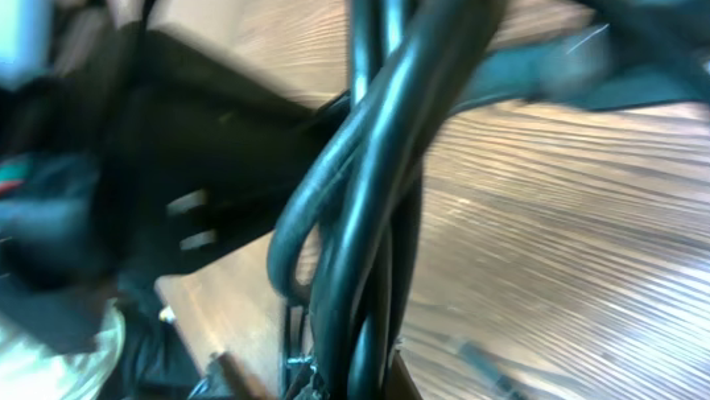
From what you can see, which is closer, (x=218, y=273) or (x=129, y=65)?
(x=129, y=65)

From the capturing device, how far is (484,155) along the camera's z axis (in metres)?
0.320

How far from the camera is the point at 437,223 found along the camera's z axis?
1.117 ft

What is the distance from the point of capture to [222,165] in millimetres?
111

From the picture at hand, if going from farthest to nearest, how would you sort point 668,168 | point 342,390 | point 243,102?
point 668,168 > point 243,102 > point 342,390

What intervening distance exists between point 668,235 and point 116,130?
249 mm

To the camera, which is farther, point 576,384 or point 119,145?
point 576,384

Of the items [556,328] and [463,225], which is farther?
[463,225]

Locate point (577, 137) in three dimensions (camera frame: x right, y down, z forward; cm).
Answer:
(14.1, -3.9, 26.7)

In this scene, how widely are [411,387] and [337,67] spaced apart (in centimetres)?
49.7

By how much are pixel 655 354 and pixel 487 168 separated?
0.157 metres

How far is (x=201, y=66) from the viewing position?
0.393 ft

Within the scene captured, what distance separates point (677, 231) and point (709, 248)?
16 millimetres

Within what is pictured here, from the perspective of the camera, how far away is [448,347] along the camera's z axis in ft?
0.999

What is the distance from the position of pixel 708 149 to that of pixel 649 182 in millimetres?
30

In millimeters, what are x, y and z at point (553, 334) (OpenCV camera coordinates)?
(118, 80, 249)

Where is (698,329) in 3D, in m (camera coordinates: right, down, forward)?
(0.164, 0.062, 0.197)

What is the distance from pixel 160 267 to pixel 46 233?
0.049 meters

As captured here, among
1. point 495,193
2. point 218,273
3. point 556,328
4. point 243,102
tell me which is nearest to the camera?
point 243,102

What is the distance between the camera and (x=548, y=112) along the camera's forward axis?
0.942ft

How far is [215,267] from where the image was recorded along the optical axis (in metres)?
0.680

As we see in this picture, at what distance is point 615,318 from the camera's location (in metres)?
0.225

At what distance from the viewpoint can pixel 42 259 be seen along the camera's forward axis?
0.287 ft
